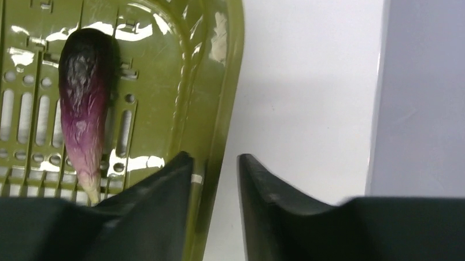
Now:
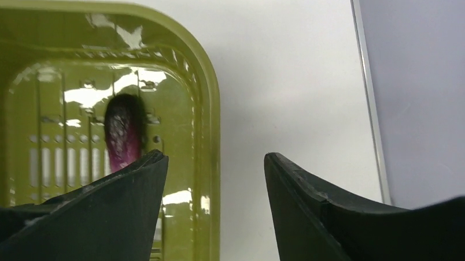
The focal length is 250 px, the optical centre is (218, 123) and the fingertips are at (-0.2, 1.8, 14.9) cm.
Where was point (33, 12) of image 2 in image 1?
out of view
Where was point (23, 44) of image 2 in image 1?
out of view
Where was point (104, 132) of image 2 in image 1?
[60, 76]
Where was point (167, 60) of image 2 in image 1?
out of view
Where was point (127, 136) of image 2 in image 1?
[91, 87]
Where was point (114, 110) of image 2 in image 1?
[77, 48]
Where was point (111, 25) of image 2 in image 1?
out of view
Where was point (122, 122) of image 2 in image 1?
[86, 67]
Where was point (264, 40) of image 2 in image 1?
[283, 0]
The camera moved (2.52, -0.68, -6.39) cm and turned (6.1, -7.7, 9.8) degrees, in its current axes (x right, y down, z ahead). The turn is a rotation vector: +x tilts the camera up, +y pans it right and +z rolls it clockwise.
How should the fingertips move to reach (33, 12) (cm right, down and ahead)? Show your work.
In image 1: out of view, so can't triangulate
Depth by eye ~ 20.4 cm
Right of the camera ~ -15.4 cm
Down from the camera ~ -9.2 cm
From the fingertips = (right, down, depth) - fingertips = (-15.4, -9.2, 20.4) - (-0.2, 1.8, 14.9) = (-15.2, -11.0, 5.5) cm
Between the fingers? no
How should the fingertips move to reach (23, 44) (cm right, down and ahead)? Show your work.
In image 1: out of view, so can't triangulate
Depth by eye ~ 26.8 cm
Right of the camera ~ -21.3 cm
Down from the camera ~ -8.6 cm
From the fingertips = (right, down, depth) - fingertips = (-21.3, -8.6, 26.8) - (-0.2, 1.8, 14.9) = (-21.1, -10.4, 11.9) cm
Between the fingers? no
